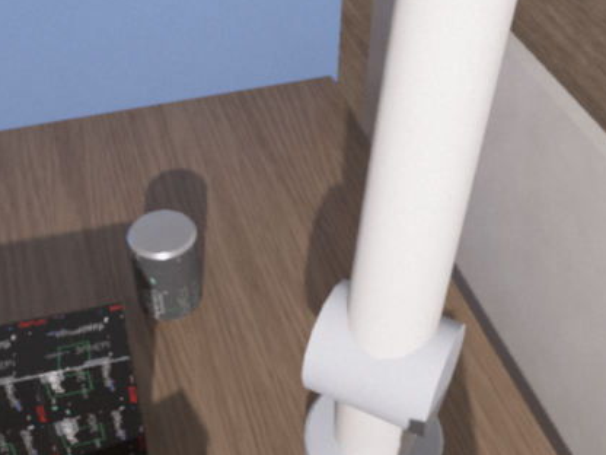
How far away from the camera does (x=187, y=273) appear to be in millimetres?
919

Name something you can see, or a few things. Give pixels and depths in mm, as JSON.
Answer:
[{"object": "box", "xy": [3, 406], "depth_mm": 727}, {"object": "can", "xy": [165, 264], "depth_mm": 893}]

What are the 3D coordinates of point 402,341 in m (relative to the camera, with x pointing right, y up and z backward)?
(0.080, -0.091, -0.681)

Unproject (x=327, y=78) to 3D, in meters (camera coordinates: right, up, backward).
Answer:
(0.038, 0.234, -1.311)

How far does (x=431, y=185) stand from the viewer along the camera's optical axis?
0.592m

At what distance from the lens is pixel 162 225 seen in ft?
3.006

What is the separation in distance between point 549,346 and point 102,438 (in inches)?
19.70

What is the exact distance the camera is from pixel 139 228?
91.2cm

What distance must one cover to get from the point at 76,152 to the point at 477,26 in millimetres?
775

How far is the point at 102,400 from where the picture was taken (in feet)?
2.487

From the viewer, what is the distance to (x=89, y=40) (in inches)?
45.12

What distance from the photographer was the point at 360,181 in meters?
1.139

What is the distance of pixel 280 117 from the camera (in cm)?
123.7
